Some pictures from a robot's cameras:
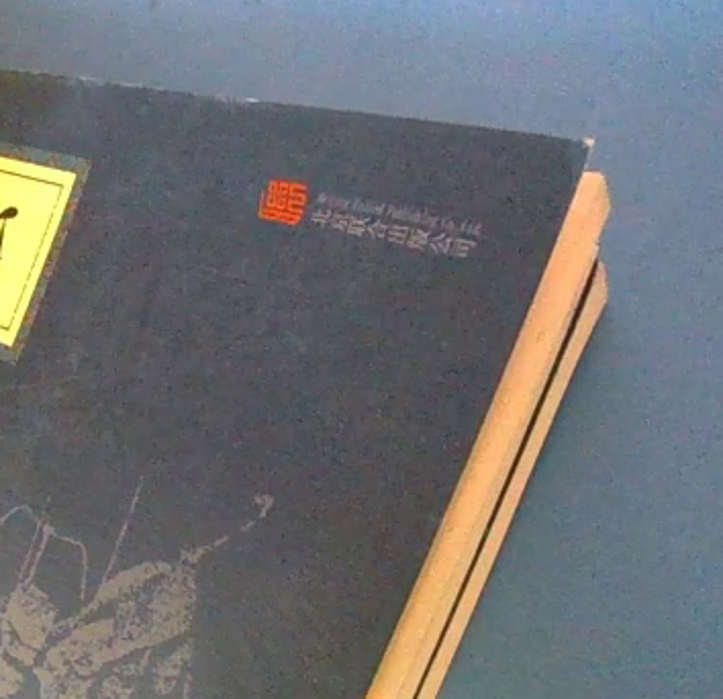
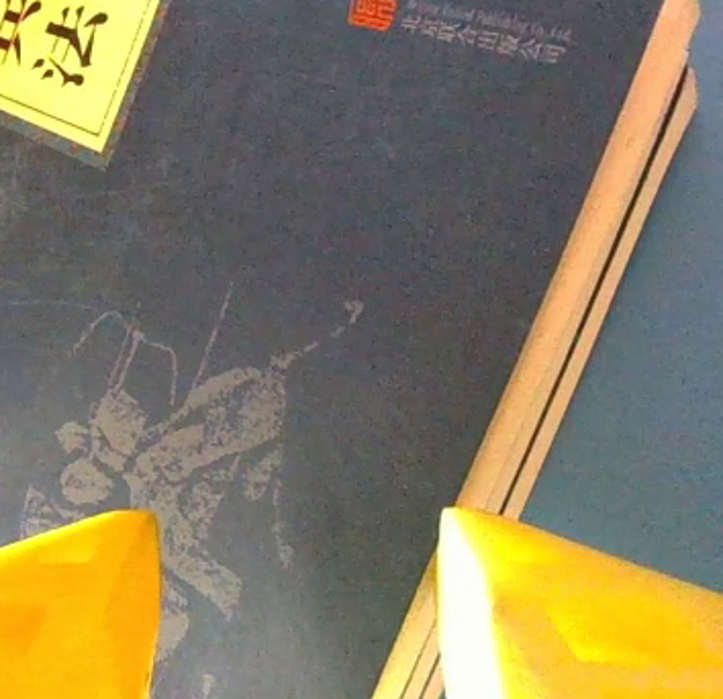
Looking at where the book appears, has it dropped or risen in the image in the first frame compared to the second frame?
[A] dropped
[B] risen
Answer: A
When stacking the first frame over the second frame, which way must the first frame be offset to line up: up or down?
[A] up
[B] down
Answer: A
